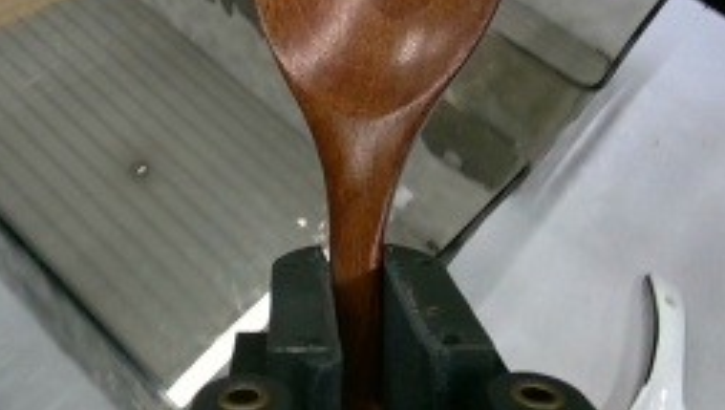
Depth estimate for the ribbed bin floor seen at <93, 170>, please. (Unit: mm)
Approx. 266 mm.
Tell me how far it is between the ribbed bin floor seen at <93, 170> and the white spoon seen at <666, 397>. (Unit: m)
Approx. 0.263 m.
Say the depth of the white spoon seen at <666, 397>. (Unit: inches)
Approx. 10.5 in.
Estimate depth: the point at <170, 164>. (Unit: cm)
Approx. 27.8 cm.
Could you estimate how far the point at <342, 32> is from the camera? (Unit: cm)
Approx. 8.4 cm.
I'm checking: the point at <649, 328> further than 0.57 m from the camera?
No.
